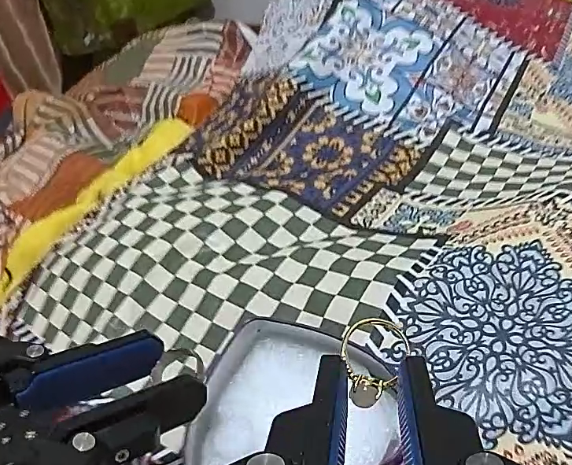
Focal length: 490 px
### Looking at this photo, would you say the spot at pixel (52, 20) is nearer to the camera than the spot at pixel (234, 112)? (Y/N)
N

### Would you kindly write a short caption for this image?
A robotic gripper holds a gold-coloured ring with a charm over a colourful patchwork cloth.

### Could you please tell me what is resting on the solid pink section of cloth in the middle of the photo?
The section of cloth in the middle isn't solid pink; it has a dark and cream checked pattern.

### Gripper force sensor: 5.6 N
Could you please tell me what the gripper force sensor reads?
The gripper force sensor reads 5.6 N.

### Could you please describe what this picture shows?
Black and blue robotic grippers are seen above a patterned patchwork cloth, with one holding a gold-coloured ring-shaped item with a small charm near a container with a white interior.

### In this picture, how far from the camera is the patchwork cloth near (537, 245)? A rough figure will do.
roughly 26 centimetres

